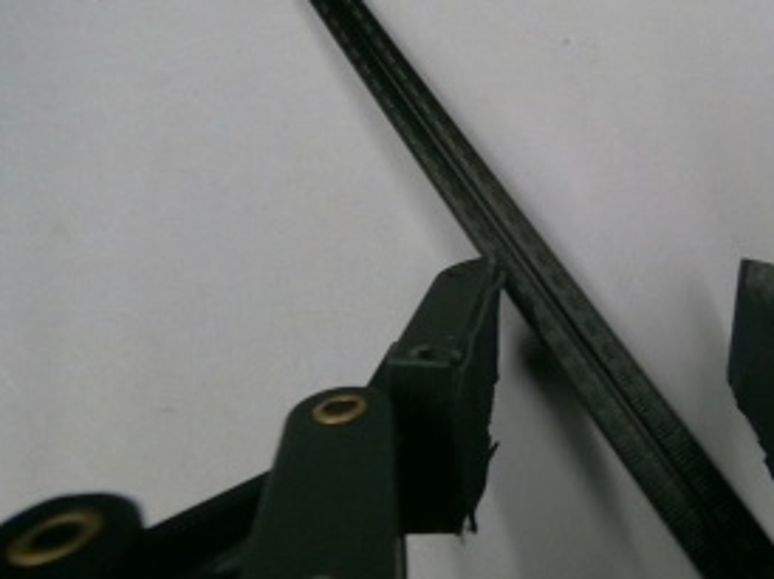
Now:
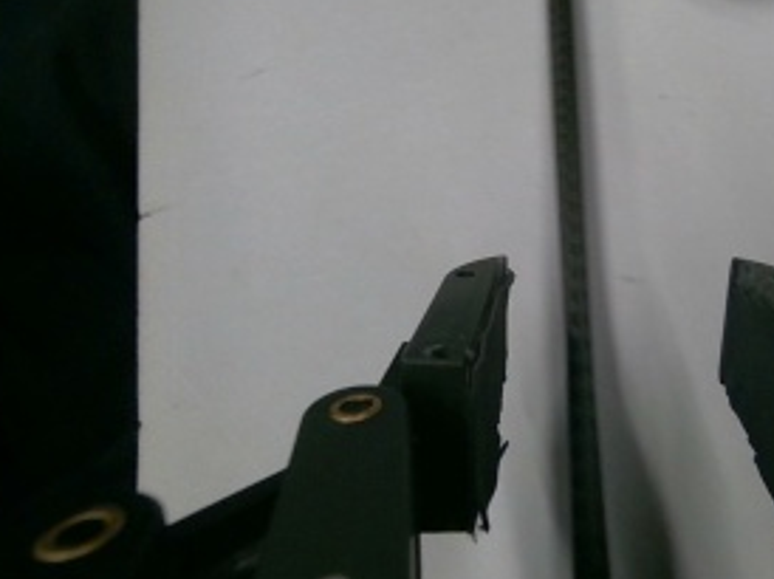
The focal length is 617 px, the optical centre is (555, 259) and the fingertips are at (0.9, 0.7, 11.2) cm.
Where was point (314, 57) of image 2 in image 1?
out of view
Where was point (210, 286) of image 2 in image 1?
[26, 242]
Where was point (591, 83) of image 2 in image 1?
[489, 22]
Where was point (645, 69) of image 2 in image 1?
[550, 8]
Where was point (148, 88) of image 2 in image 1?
out of view
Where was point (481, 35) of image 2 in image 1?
out of view
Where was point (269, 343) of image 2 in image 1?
[93, 310]
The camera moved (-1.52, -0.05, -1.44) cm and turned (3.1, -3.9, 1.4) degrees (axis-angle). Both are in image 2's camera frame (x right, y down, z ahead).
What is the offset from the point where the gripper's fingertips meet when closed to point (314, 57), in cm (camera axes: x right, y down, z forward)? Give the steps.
Same point in image 1: out of view, so can't triangulate
Depth by eye: about 15.9 cm
Right of the camera = (x - centre x) * depth / focal length = (314 - 555) * 15.9 / 617 = -6.2 cm
Down from the camera = (y - centre y) * depth / focal length = (57 - 259) * 15.9 / 617 = -5.2 cm
From the fingertips = (right, down, depth) - fingertips = (-6.2, -5.2, 15.9) - (0.9, 0.7, 11.2) = (-7.1, -5.9, 4.7) cm
Would the fingertips close on that exact spot? no
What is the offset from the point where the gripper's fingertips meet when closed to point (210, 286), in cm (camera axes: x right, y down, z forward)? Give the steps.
Same point in image 1: (26, 242)
Lens distortion: small
Corrected for the turn = (26, 242) rotated by (-3.1, 3.9, -1.4) degrees = (95, 287)
Shift in x = 95 - 210 = -115 px
Pixels from centre = 95 - 555 = -460 px
Depth = (focal length * move right - pixels from centre * move ahead) / shift = (617 * (-1.52) - (-460) * (-1.44)) / (-115) = (-937.84 - 662.4) / (-115) = -1600.24 / (-115) = 13.9 cm
Right of the camera = (x - centre x) * depth / focal length = (210 - 555) * 13.9 / 617 = -7.8 cm
Down from the camera = (y - centre y) * depth / focal length = (286 - 259) * 13.9 / 617 = 0.6 cm
From the fingertips = (right, down, depth) - fingertips = (-7.8, 0.6, 13.9) - (0.9, 0.7, 11.2) = (-8.7, -0.1, 2.7) cm
Would the fingertips close on that exact spot? no
